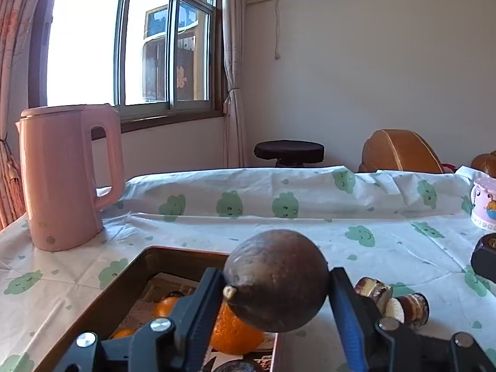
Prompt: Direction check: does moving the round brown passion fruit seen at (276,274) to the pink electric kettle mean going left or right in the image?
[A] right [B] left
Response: B

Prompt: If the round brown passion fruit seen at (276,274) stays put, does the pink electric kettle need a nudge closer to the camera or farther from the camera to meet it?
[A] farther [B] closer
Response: B

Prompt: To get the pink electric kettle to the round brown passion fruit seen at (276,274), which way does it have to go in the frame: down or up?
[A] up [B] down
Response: B

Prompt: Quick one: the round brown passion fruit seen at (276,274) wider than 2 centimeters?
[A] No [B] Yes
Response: B

